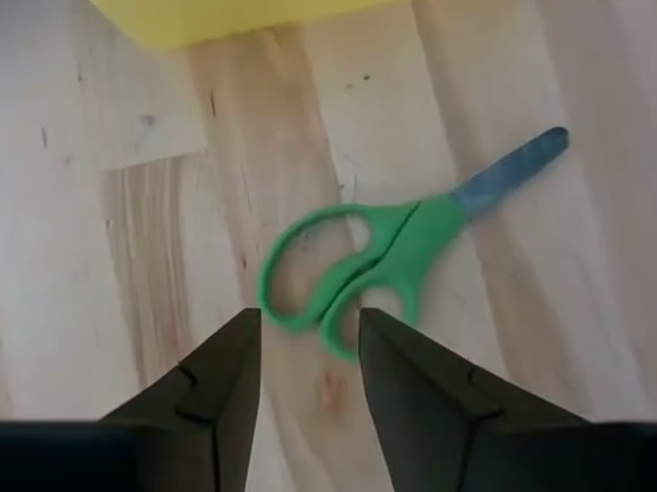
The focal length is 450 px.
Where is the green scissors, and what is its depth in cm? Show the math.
Pixel: (414, 228)
Opposite edges: (274, 321), (568, 144)
Apparent size = √((568 - 274)² + (321 - 144)²) = 343 px
True size ≈ 13.0 cm
Depth = focal length · true size / apparent size = 450 · 13.0 / 343 = 17.1 cm
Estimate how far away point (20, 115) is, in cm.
17.1
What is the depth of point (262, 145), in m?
0.171
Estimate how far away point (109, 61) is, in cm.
17.3
